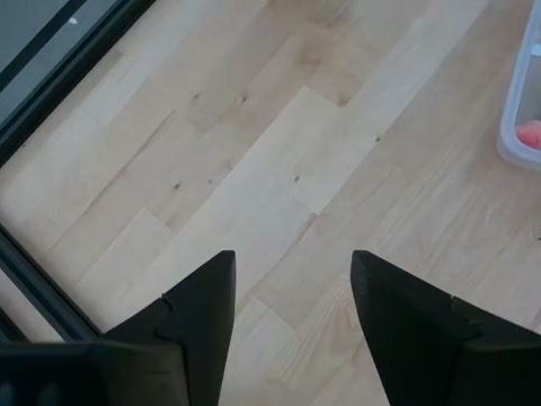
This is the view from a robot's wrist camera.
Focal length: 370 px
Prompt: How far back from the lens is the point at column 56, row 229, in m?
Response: 0.363 metres

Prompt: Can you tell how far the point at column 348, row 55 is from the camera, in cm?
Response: 36.9 centimetres

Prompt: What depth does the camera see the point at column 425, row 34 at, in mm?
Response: 364 millimetres

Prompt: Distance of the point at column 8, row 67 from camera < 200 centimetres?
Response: Yes

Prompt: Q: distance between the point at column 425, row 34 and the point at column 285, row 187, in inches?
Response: 8.2 inches

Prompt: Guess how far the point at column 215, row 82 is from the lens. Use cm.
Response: 37.9 centimetres

